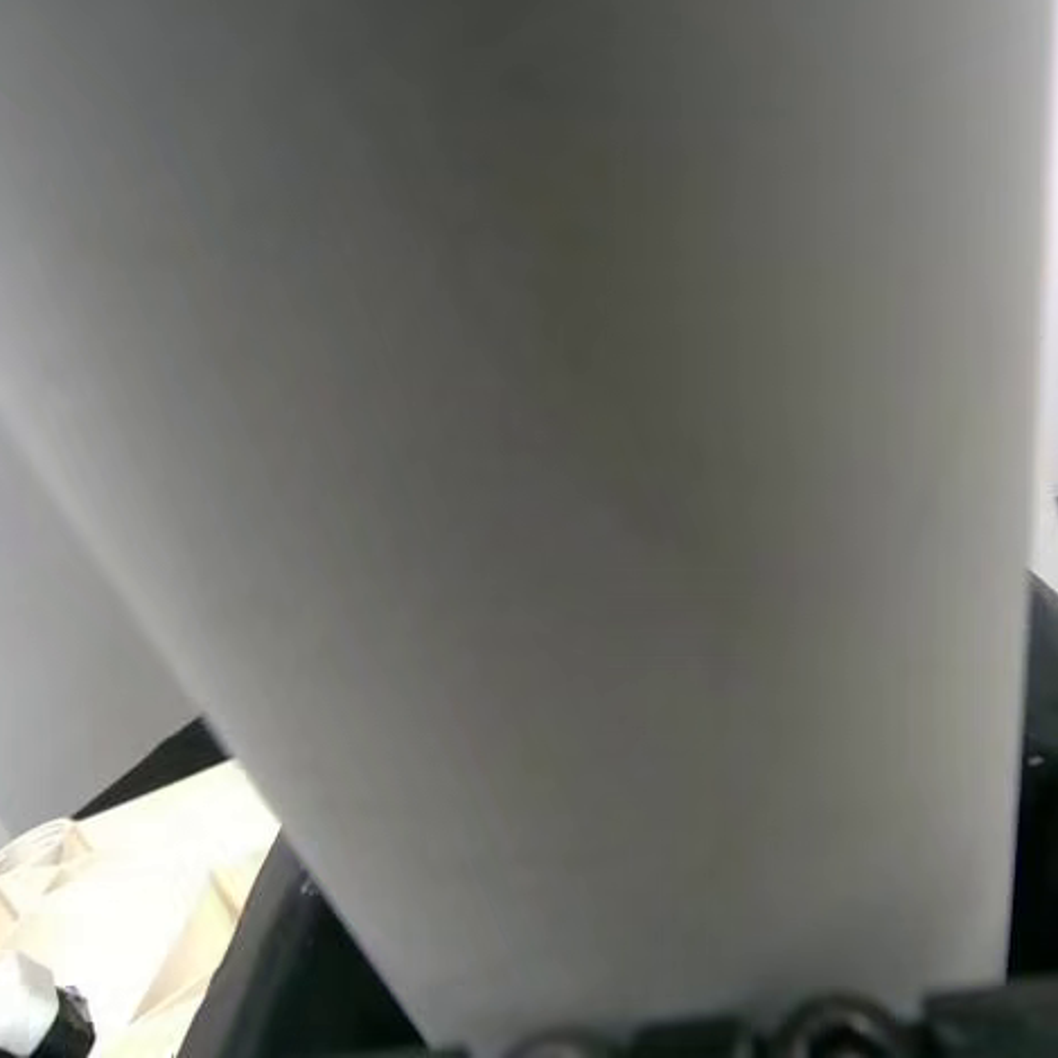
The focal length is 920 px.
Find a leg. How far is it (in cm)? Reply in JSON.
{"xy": [565, 474], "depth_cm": 4.8}
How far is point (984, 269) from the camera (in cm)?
5.1
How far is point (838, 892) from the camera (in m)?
0.06
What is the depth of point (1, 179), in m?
0.04
